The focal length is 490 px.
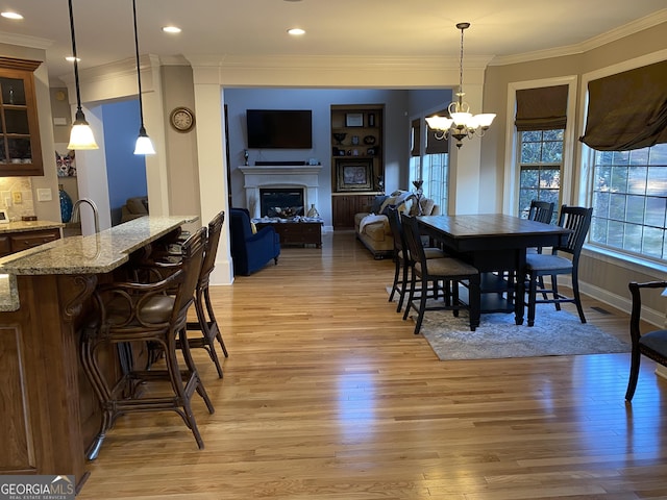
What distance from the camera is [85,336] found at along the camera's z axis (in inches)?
89.4

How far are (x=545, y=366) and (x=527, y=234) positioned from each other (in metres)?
1.05

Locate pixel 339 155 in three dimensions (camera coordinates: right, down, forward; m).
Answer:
(0.12, -2.01, 10.36)

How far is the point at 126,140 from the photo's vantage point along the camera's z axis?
948cm

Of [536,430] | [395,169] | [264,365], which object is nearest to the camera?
[536,430]

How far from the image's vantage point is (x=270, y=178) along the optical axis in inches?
394

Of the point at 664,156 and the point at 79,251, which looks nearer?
the point at 79,251

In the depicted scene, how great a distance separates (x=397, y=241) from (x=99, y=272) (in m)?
3.11

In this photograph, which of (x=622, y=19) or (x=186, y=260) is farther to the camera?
(x=622, y=19)

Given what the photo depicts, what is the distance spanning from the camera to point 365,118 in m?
10.3

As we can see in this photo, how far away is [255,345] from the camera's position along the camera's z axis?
384cm

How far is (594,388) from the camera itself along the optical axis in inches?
119

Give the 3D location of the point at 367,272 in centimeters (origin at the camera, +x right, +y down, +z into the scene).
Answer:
(45, 30, 645)

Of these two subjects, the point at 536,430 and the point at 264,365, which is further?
the point at 264,365

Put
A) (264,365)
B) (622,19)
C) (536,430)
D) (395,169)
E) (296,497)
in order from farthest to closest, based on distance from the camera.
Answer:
(395,169), (622,19), (264,365), (536,430), (296,497)

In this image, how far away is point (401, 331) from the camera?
410 centimetres

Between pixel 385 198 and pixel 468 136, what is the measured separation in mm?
3231

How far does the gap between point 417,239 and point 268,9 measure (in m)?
2.14

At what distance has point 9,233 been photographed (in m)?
4.25

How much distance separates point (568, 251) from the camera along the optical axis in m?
4.31

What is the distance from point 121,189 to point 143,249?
6.87 metres

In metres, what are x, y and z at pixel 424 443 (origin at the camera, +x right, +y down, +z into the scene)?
(0.46, 0.98, 2.46)

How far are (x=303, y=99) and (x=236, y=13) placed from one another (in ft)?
20.7
